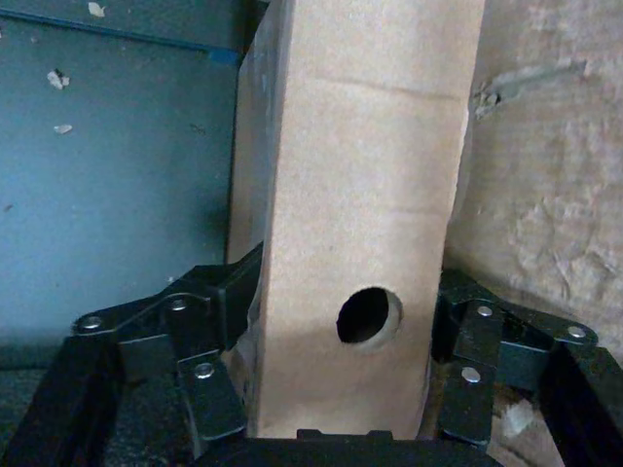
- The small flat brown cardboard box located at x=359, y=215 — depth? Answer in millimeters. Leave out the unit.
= 115
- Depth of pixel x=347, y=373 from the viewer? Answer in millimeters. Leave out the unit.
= 120
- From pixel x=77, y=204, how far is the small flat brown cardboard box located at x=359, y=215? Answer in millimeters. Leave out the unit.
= 183
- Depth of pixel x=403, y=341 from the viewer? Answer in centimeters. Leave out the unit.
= 12.3
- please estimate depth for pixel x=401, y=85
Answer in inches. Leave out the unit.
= 4.4
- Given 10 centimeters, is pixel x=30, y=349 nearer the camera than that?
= No
